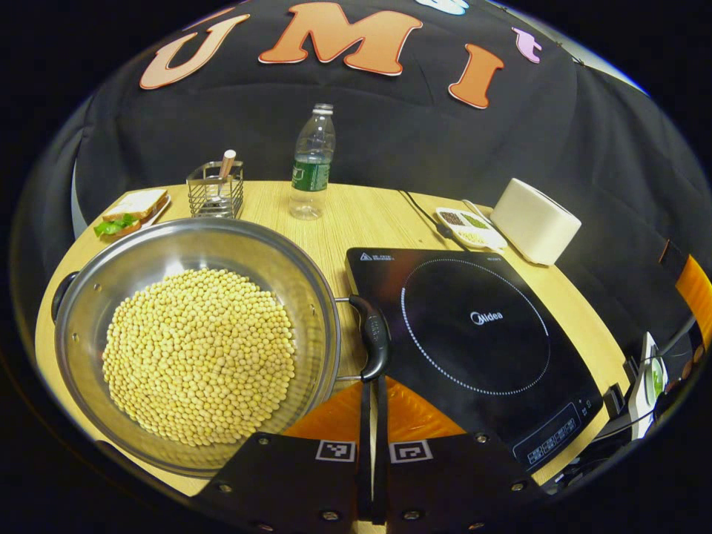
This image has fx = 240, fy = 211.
The vector from the spot at x=414, y=156 to the induction cooktop located at x=477, y=340 has a length of 54.2 cm.
The z-distance from the camera to the induction cooktop located at x=477, y=340 is 18.3 cm.
Taking depth into account, the spot at x=347, y=373 and the spot at x=375, y=254 are 14.4 cm apart.
